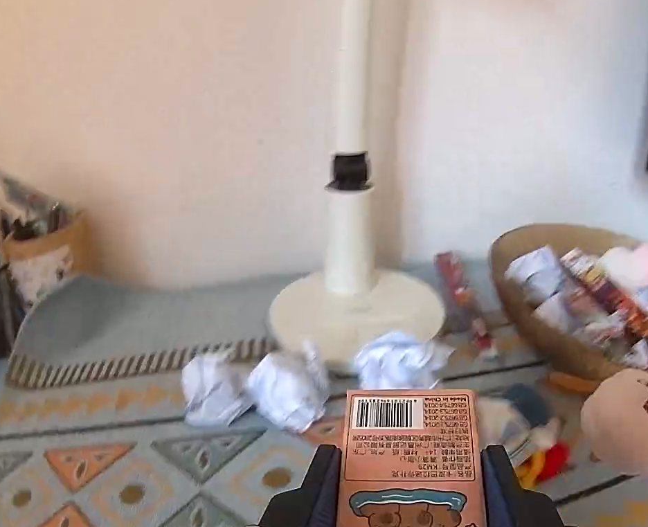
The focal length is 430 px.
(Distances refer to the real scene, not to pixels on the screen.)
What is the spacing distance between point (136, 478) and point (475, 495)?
0.236 metres

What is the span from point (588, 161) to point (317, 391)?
42.3cm

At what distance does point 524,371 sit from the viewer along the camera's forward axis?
30.8cm

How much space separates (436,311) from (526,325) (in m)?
0.106

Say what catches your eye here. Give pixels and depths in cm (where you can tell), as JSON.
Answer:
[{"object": "pen holder", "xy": [43, 251]}, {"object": "pink card box", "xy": [410, 479], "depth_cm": 9.4}, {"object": "plaid doll", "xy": [527, 431], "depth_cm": 20.2}, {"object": "patterned mat", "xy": [122, 494], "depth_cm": 22.5}]

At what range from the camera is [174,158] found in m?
0.401

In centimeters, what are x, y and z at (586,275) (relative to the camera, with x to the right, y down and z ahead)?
(22.2, 0.3, 31.5)

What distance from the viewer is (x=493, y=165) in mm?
437

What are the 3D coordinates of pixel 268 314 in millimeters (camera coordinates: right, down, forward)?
(-50, 44, 377)

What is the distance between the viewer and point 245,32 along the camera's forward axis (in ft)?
1.172

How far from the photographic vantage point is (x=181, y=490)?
229mm

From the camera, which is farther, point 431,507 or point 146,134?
point 146,134

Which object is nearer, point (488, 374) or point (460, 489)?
point (460, 489)

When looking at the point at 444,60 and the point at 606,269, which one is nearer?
the point at 606,269

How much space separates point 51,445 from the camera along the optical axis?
261 millimetres

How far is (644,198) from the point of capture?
0.463 m

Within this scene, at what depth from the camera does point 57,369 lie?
1.131ft

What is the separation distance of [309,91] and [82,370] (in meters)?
0.329
